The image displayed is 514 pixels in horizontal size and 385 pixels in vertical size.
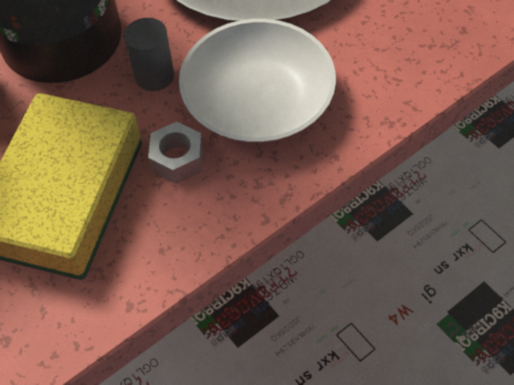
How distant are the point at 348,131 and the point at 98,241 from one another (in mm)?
177

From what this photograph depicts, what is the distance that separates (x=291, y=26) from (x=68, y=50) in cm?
15.1

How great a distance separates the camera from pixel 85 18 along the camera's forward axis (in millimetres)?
516

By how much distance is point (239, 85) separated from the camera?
21.33 inches

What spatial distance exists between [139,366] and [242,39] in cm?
70.7

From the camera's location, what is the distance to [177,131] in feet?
1.66

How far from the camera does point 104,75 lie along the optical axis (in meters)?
0.55

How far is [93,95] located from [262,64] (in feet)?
0.39

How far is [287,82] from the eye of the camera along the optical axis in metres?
0.54

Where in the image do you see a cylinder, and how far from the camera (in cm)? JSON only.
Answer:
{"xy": [149, 54], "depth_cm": 51.4}

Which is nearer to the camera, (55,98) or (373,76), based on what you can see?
(55,98)

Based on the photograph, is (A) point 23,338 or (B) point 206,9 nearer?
(A) point 23,338

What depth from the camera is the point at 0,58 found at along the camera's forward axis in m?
0.56

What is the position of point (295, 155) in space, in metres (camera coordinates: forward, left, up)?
(0.516, -0.025, 0.024)

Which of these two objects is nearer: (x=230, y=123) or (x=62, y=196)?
(x=62, y=196)

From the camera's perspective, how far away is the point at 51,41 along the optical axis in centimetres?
51.7

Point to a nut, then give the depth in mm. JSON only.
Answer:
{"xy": [170, 141], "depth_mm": 514}

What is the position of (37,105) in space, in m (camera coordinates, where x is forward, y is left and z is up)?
(0.501, 0.139, 0.055)

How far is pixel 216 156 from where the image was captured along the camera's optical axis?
1.697ft
